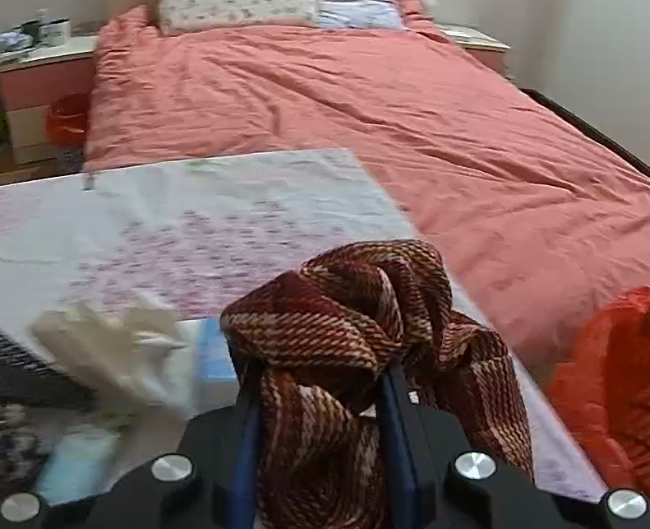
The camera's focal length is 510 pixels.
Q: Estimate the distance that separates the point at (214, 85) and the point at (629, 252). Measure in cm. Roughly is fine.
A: 115 centimeters or so.
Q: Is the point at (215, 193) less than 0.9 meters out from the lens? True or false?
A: true
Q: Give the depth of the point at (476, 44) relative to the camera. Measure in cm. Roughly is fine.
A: Roughly 226 centimeters from the viewpoint.
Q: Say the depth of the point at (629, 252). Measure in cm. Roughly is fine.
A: About 90 centimeters.
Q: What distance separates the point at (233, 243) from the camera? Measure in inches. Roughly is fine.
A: The depth is 15 inches.
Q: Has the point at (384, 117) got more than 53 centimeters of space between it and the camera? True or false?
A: true
